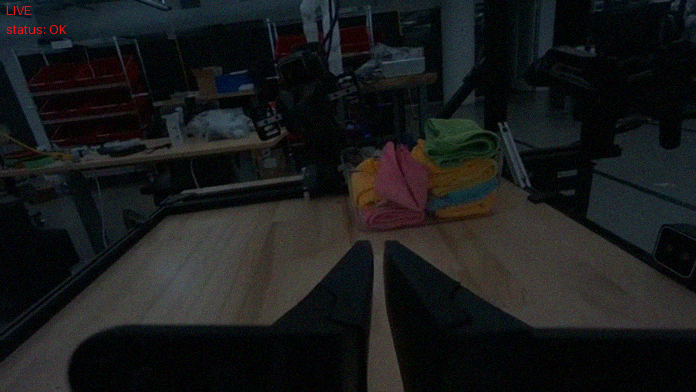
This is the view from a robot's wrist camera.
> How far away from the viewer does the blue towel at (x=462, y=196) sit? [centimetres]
The blue towel at (x=462, y=196) appears at a camera distance of 55.6 cm.
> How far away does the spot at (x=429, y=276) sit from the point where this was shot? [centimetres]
From the viewpoint of this photo, the spot at (x=429, y=276) is 7.9 cm away.
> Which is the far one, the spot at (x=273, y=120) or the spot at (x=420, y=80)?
For the spot at (x=273, y=120) versus the spot at (x=420, y=80), the deeper object is the spot at (x=420, y=80).
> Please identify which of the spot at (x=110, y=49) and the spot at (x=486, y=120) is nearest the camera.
Of the spot at (x=110, y=49) and the spot at (x=486, y=120), the camera is closer to the spot at (x=486, y=120).
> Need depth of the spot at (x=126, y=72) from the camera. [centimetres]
From the lens, the spot at (x=126, y=72) is about 383.2 cm away.
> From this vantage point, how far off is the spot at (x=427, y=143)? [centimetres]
The picture puts the spot at (x=427, y=143) at a depth of 60.0 cm.
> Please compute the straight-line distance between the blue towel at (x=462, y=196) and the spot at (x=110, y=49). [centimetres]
Measured in 3D, the distance from the blue towel at (x=462, y=196) to the spot at (x=110, y=49) is 514.6 cm.
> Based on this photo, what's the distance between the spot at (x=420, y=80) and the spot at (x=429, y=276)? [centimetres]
The estimated distance from the spot at (x=429, y=276) to the spot at (x=420, y=80) is 261.3 cm.
